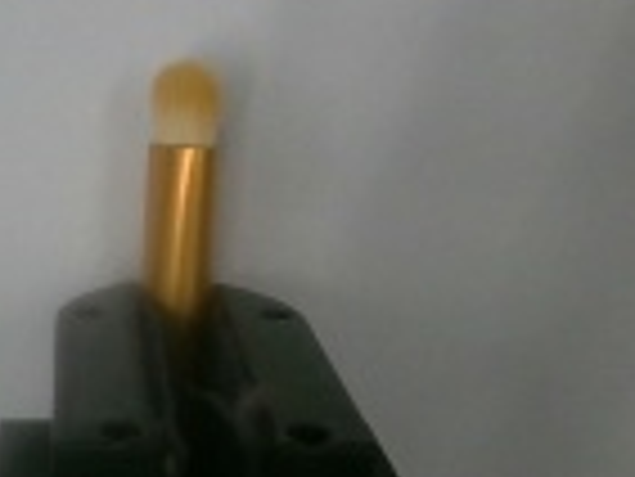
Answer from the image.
Work out how far the thin stick located at 182,204 is from the camera's viewpoint. (Unit: meters)
0.105

Distance of pixel 240,6 relative to the thin stick located at 182,204 in meters?
0.023

Estimate the distance from the camera to pixel 484,6. (Unit: meters)
0.117

Estimate depth: pixel 466,110. (Unit: meters)
0.118

how far between pixel 466,110 and pixel 484,6
(Unit: meters)
0.011

I need to know: is pixel 353,200 over 0.05 metres from the camera?
Yes.

